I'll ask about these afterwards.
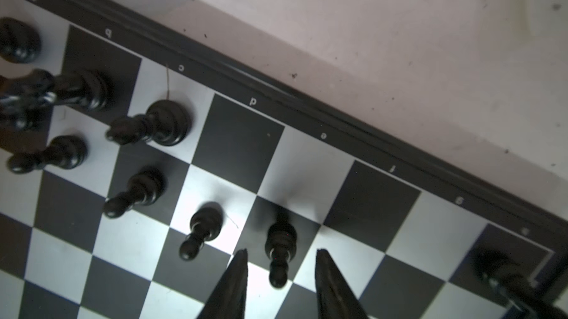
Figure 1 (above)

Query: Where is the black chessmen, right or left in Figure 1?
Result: Left
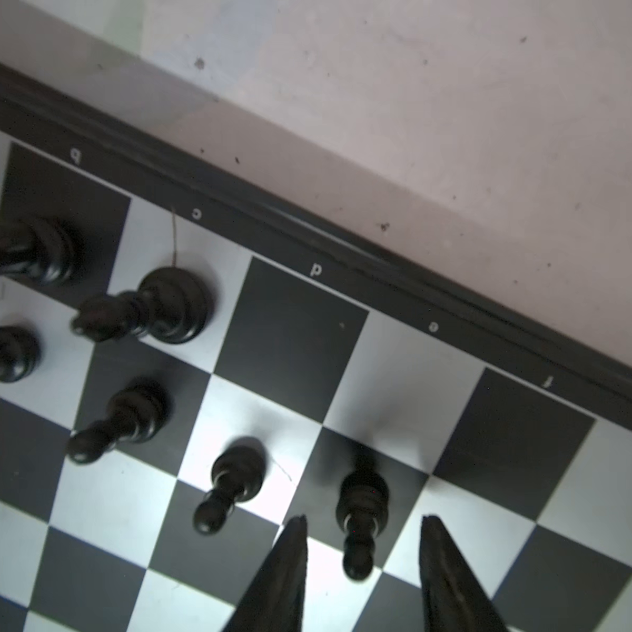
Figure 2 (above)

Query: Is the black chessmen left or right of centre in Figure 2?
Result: Left
